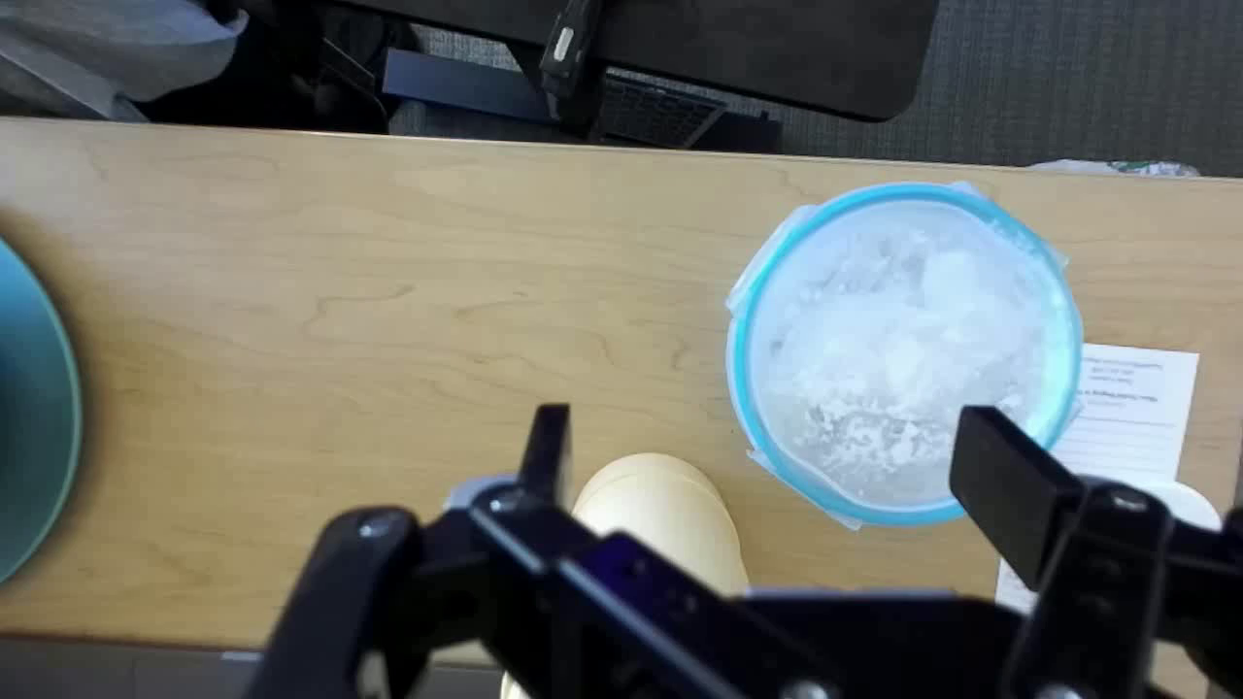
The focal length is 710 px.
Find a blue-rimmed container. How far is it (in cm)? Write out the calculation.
Location: (902, 340)
Endpoints: (725, 363), (1079, 346)
Size in the image = √((1079 - 725)² + (363 - 346)²) = 354 px
Real size ≈ 16.4 cm
Depth = focal length · real size / size in the image = 710 · 16.4 / 354 = 32.9 cm
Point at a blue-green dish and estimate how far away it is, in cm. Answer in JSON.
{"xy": [33, 417], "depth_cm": 42.1}
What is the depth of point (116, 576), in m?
0.435
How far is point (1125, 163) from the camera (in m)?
1.216
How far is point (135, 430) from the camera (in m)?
0.429
